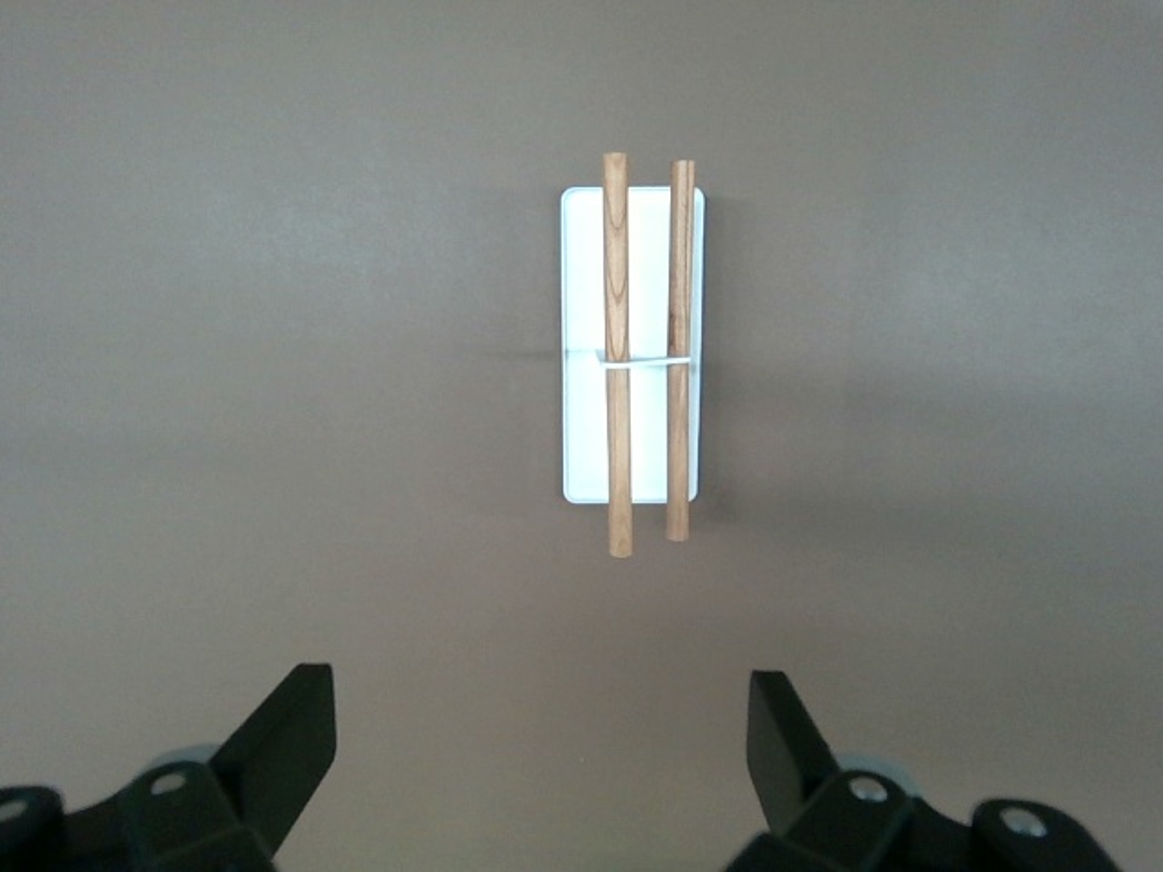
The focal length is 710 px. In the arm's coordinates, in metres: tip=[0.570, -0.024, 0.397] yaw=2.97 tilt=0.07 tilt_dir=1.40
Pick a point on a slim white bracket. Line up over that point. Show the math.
Slim white bracket: pixel (649, 400)
Going straight down, the gripper lands at: (574, 446)
Gap right in the picture ≈ 0.058 m
Gap up in the picture ≈ 0.036 m
Picture right, in the arm's axes = (cos(yaw), sin(yaw)) = (cos(2.97), sin(2.97)) = (-0.985, 0.171)
Picture up, in the arm's axes = (-sin(yaw), cos(yaw)) = (-0.171, -0.985)
Move = gap right × picture right + gap up × picture up = 0.058 × (-0.985, 0.171) + 0.036 × (-0.171, -0.985) = (-0.063, -0.026) m
New position = tip + move = (0.570, -0.024) + (-0.063, -0.026) = (0.507, -0.050) m
Distance to move = √((-0.063)² + (-0.026)²) = 0.068 m
Lined up already (within 0.02 m)? 0.068 ≥ 0.02, so no
